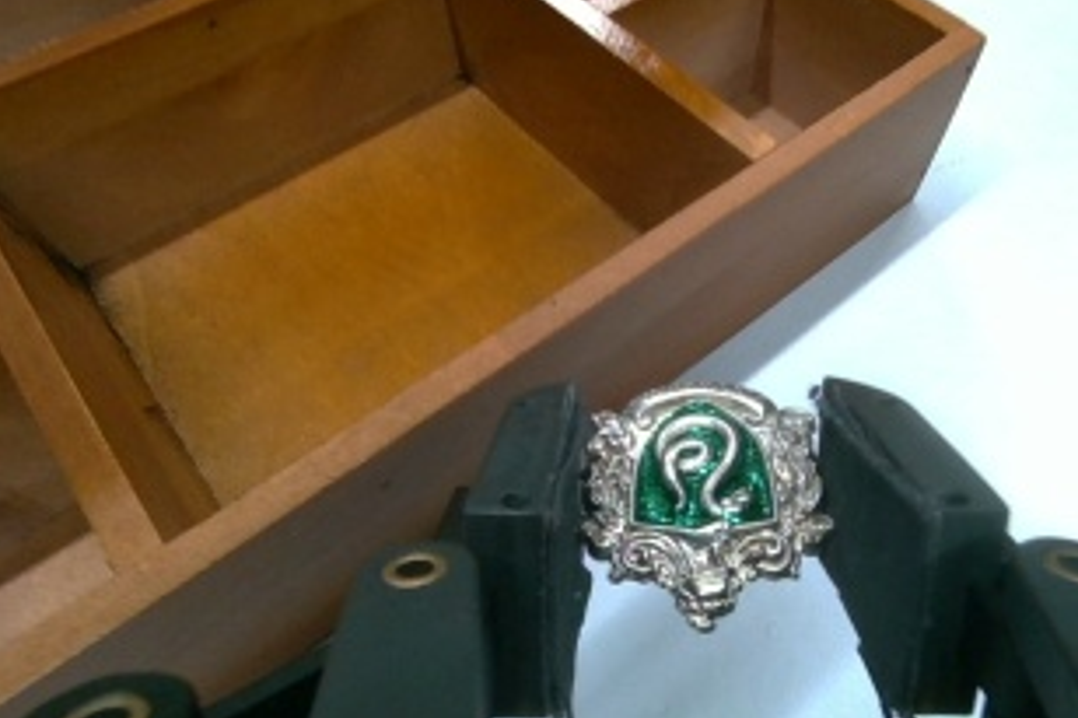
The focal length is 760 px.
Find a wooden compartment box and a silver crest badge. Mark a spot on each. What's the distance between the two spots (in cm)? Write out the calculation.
Wooden compartment box: at (295, 211), depth ≈ 20.5 cm
Silver crest badge: at (701, 485), depth ≈ 8.7 cm
Gap in the image plane ≈ 11.5 cm
Depth gap = 20.5 - 8.7 = 11.8 cm
Total distance = √(gap in the image plane² + depth gap²) = √(11.5² + 11.8²) = 16.5 cm
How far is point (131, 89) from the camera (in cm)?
17.4
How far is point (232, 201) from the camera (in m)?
0.21
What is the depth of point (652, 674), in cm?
14.9
